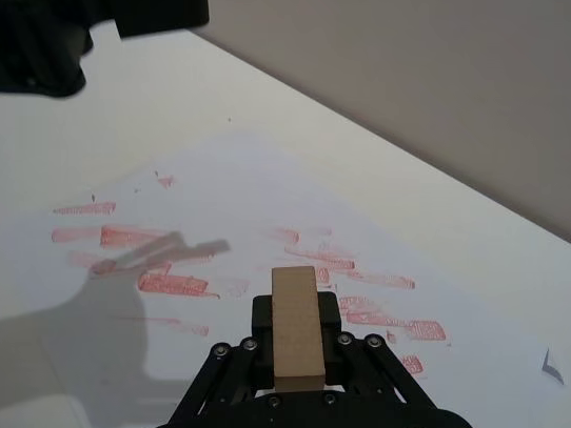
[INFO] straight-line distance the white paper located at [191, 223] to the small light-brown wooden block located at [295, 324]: 15.7 cm.
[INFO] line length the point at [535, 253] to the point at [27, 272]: 33.8 cm.
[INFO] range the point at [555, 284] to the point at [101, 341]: 28.4 cm.
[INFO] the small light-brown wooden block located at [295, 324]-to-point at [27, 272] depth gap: 10.5 cm.
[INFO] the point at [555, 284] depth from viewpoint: 27.3 cm.
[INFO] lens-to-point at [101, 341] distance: 22.8 cm.
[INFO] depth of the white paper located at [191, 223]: 28.6 cm.
